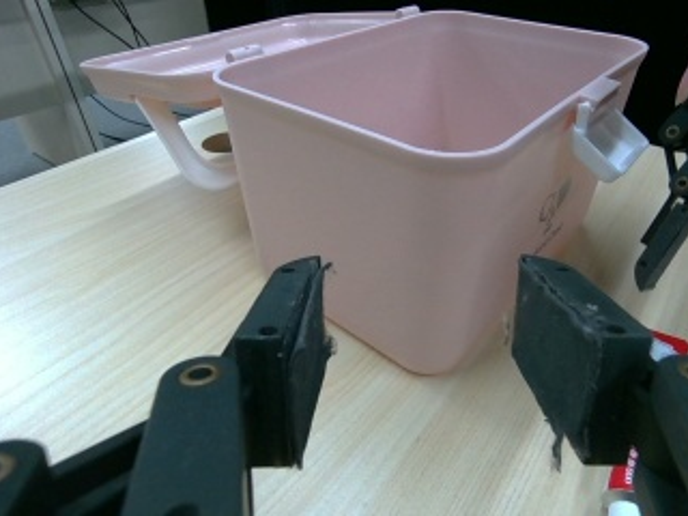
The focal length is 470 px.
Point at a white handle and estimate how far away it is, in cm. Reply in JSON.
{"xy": [209, 175], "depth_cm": 30.7}
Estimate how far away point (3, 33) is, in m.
1.214
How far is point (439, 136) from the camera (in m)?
0.404
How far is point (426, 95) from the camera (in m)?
0.380
